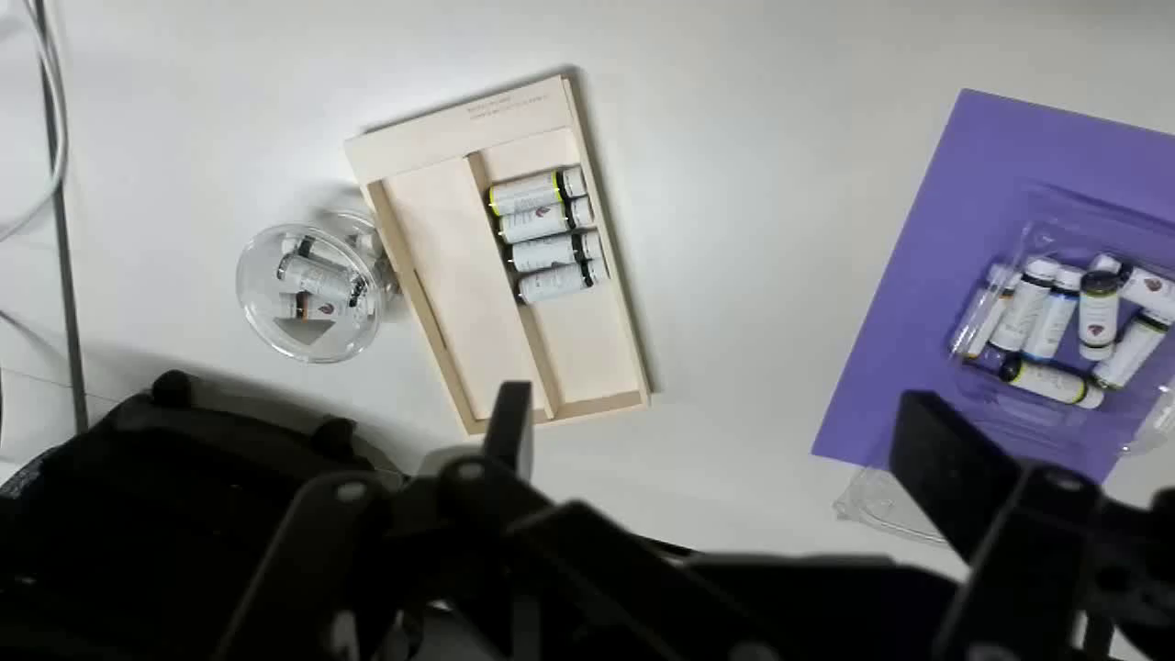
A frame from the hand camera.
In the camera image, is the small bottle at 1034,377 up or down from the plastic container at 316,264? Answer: Down
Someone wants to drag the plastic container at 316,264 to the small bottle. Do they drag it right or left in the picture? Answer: Right
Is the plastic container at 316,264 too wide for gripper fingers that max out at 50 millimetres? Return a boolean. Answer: True
